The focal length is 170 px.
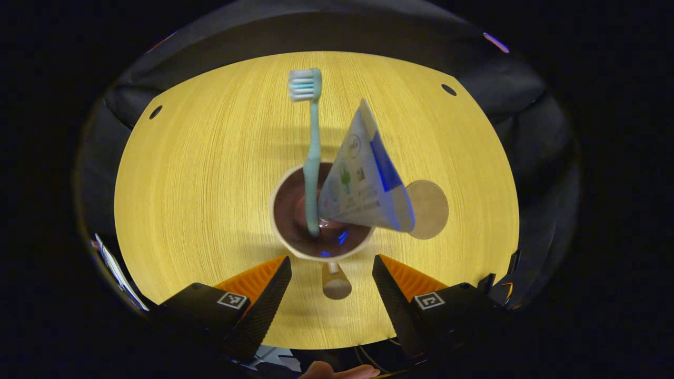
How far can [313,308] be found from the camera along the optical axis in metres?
0.190

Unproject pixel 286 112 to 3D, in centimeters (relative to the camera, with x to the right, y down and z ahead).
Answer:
(-8.3, -15.5, 24.5)

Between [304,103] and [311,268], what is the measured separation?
0.301 m

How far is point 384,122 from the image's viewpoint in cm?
26.8

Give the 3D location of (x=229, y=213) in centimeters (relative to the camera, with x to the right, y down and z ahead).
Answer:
(-14.7, 3.2, 20.0)

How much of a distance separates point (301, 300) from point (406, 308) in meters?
0.183

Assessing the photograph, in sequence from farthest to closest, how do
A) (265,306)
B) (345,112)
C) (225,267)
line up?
1. (345,112)
2. (225,267)
3. (265,306)

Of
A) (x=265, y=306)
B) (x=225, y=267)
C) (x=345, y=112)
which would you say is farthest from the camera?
(x=345, y=112)

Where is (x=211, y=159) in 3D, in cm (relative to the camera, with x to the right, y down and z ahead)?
(-19.5, -6.2, 20.9)

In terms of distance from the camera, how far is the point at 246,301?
0.063m

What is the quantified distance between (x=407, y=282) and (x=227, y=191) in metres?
0.244

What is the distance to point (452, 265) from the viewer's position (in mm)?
234

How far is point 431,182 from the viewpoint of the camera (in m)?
0.257

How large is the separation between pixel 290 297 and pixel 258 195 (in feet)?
0.557

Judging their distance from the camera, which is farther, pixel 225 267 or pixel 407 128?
pixel 407 128

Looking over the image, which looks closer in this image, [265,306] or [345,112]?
[265,306]

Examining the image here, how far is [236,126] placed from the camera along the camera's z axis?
224 millimetres

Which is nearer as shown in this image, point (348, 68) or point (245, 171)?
point (245, 171)

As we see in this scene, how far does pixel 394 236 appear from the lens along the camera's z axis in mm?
229

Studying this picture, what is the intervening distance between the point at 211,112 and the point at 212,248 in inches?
10.86

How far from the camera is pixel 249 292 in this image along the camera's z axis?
7.8 centimetres

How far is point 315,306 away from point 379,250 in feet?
0.441

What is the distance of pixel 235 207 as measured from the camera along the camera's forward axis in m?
0.203
